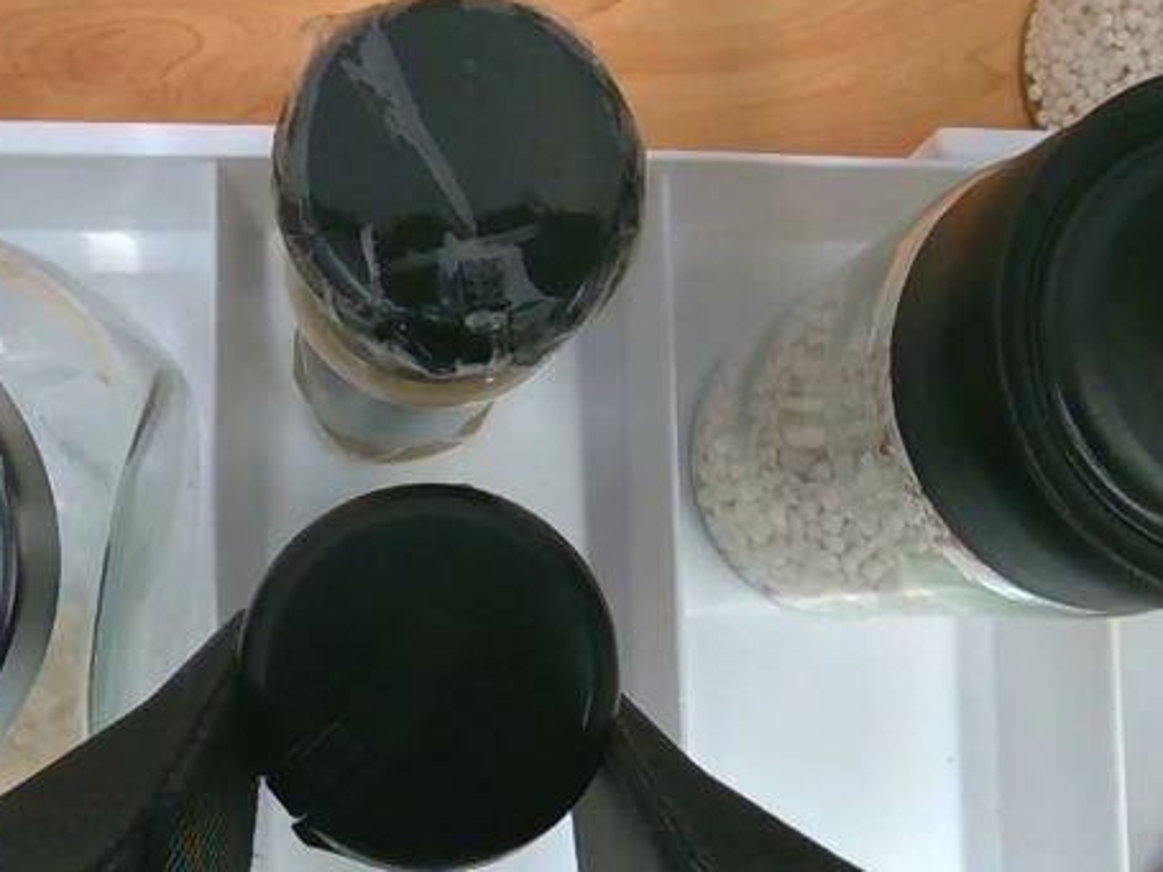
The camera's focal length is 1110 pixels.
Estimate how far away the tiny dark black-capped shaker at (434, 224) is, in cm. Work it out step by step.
True size ≈ 3.9 cm
Edge pixels: (285, 242), (643, 199)
Apparent size = √((643 − 285)² + (242 − 199)²) = 361 px
Distance from the camera = focal length × true size ÷ apparent size = 1110 × 3.9 ÷ 361 = 12.0 cm
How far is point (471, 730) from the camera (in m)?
0.12
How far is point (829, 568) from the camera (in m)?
0.19
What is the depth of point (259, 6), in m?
0.23
